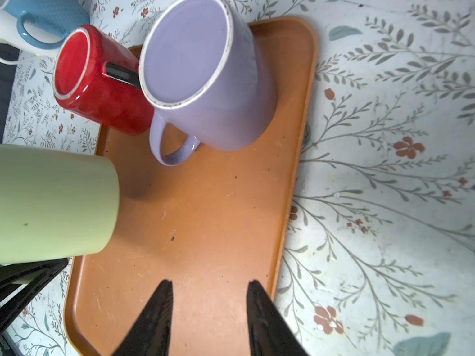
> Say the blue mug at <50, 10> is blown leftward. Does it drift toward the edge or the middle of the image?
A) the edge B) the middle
A)
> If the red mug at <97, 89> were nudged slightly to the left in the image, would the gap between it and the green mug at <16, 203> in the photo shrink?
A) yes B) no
A)
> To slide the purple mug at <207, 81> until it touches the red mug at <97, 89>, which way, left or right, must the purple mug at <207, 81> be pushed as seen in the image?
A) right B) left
B)
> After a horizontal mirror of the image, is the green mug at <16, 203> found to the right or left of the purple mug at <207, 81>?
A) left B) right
B)
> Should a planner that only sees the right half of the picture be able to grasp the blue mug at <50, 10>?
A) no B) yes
A)
